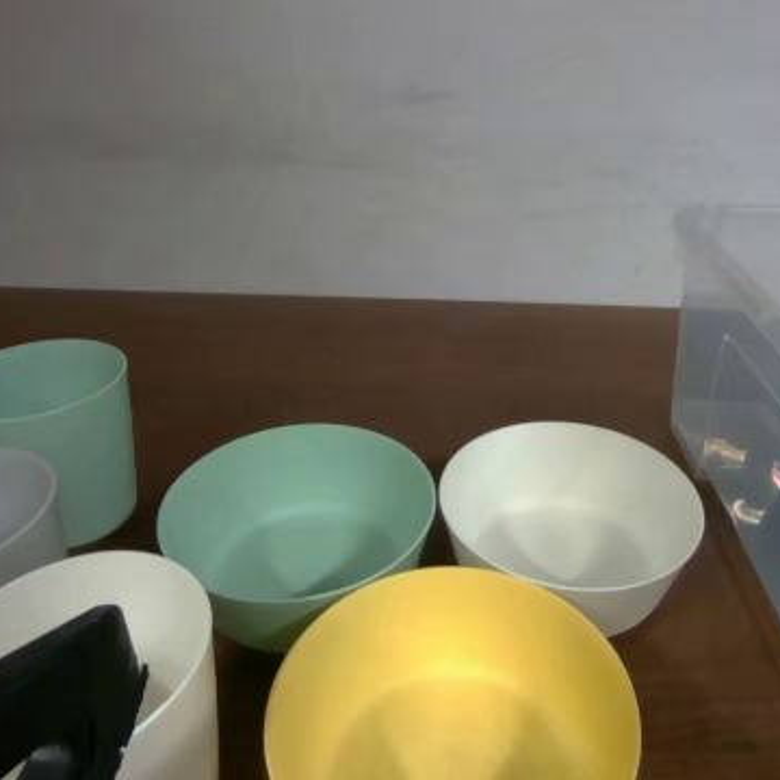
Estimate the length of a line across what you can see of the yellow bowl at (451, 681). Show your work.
Real size ≈ 11.7 cm
Edge pixels: (280, 673), (625, 673)
Size in the image = 625 − 280 = 345 px
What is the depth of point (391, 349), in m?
0.542
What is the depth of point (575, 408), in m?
0.480
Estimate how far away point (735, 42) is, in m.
0.521
